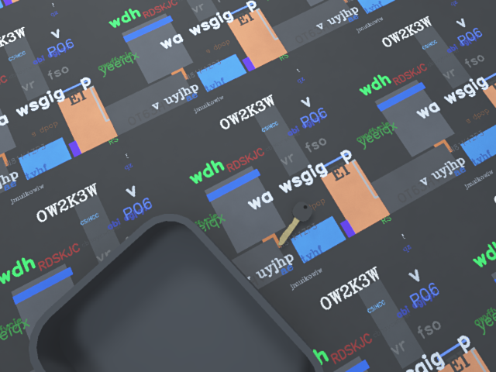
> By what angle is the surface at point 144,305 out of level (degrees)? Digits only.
0
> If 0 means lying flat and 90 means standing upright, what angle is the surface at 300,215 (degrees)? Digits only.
1
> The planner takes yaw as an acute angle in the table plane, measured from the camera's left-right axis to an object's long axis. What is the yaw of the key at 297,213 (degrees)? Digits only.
54
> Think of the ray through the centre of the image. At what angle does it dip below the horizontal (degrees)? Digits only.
78
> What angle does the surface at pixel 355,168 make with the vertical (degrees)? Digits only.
90
